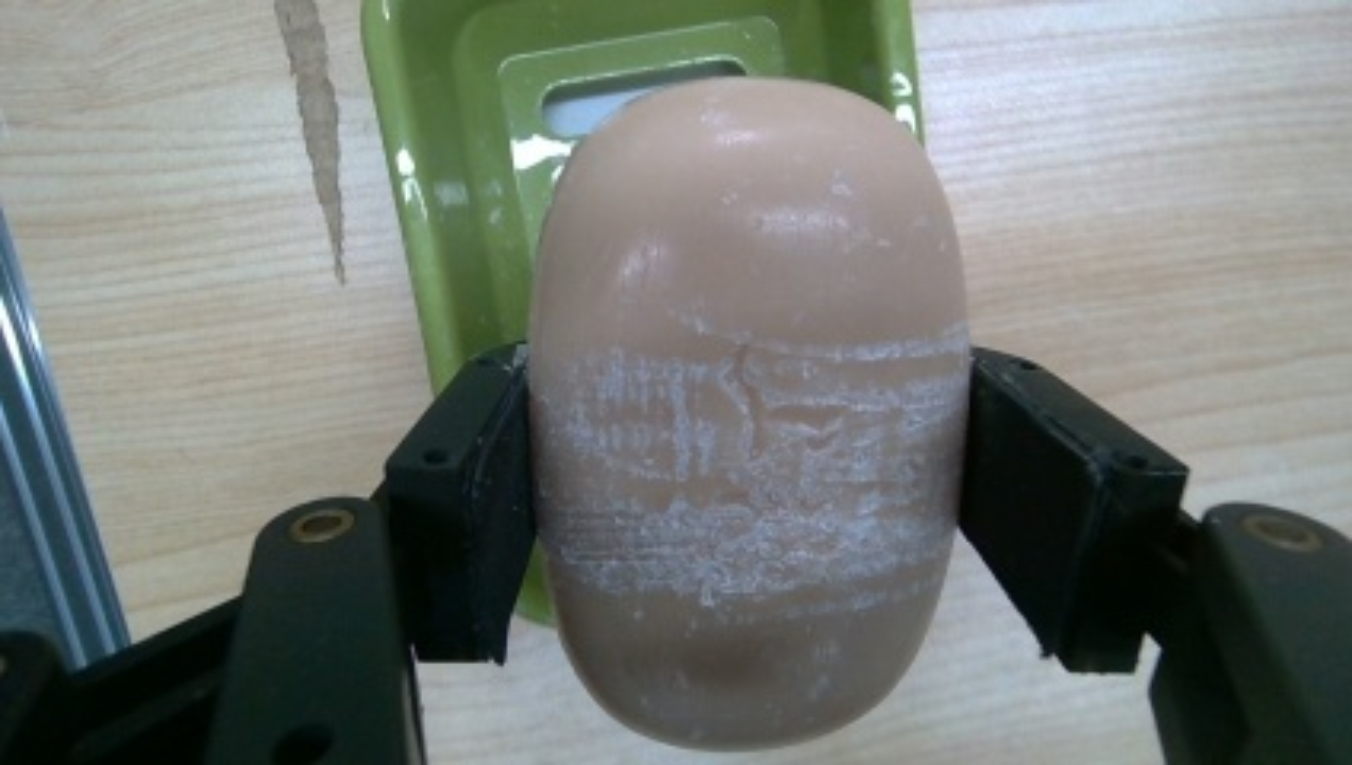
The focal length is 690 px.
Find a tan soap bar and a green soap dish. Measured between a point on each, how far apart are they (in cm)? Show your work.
Tan soap bar: pixel (747, 320), depth ≈ 6.8 cm
Green soap dish: pixel (499, 71), depth ≈ 13.7 cm
Offset across the image ≈ 7.0 cm
Depth offset = 13.7 - 6.8 = 6.9 cm
Distance = √(offset across the image² + depth offset²) = √(7.0² + 6.9²) = 9.8 cm
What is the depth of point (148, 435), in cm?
16.0
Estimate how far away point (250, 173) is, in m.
0.152
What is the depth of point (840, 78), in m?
0.131
